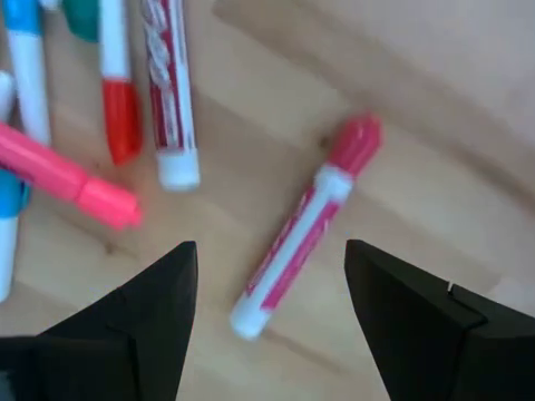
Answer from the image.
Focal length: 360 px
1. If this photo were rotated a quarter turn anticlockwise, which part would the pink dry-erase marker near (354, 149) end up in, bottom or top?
Top
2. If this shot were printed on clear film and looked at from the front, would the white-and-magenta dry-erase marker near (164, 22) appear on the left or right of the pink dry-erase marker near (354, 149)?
Left
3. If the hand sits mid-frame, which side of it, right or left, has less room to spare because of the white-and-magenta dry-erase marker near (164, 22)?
Left
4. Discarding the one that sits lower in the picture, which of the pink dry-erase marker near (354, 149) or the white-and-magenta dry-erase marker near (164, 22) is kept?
The white-and-magenta dry-erase marker
